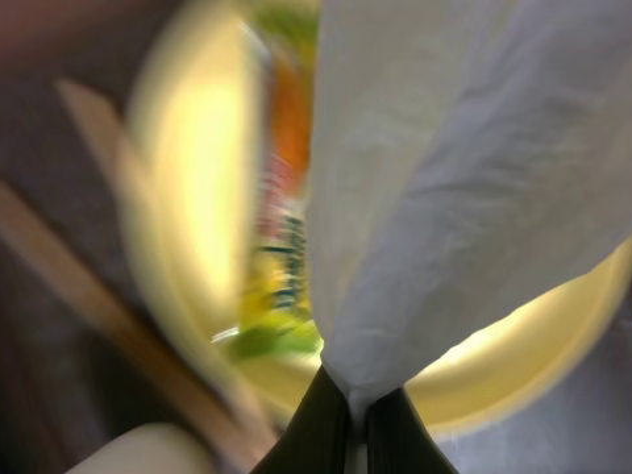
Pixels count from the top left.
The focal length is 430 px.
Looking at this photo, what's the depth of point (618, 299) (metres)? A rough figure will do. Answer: 0.17 metres
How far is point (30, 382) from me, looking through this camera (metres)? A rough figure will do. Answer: 0.26 metres
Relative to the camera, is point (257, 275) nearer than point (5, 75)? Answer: yes
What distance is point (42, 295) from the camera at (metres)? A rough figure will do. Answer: 0.25 metres
